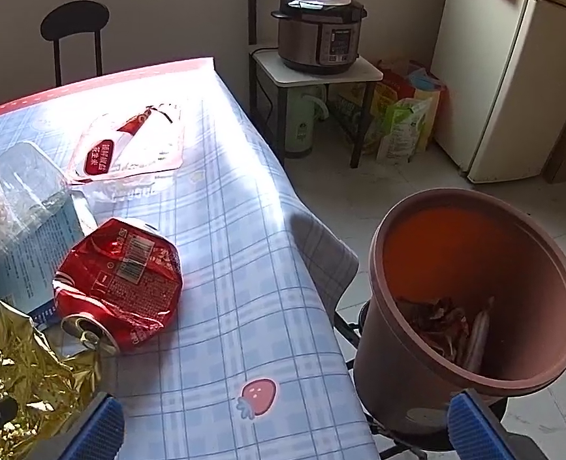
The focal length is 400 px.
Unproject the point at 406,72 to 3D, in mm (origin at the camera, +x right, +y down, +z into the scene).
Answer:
(543, -714, 1644)

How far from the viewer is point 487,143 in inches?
55.26

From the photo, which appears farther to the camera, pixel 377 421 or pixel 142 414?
pixel 377 421

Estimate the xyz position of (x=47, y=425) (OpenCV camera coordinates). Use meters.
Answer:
(-0.172, 0.136, 0.229)

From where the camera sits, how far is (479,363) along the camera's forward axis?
1.517ft

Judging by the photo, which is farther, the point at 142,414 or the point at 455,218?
the point at 455,218

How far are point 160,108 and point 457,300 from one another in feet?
1.542

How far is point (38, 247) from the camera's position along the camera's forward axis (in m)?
0.320

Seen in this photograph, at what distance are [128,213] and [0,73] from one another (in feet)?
4.260

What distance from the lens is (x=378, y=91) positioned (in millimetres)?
1542

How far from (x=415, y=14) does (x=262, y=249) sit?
1.691 meters

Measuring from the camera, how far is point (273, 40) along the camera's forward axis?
1491 mm

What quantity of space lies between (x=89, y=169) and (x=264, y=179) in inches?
7.18

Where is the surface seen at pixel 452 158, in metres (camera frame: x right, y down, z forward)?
(0.739, -0.331, 1.645)

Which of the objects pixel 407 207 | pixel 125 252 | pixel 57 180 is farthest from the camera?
pixel 407 207

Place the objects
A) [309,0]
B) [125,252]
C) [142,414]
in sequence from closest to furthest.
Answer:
1. [142,414]
2. [125,252]
3. [309,0]

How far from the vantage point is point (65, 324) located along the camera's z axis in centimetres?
25.2

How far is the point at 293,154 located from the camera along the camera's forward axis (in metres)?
1.609

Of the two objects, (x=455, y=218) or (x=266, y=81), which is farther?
(x=266, y=81)

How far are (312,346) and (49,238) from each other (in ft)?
0.832

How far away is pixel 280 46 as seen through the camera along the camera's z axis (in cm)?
127.0

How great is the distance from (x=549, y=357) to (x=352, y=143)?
1444 mm

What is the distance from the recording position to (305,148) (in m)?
1.618
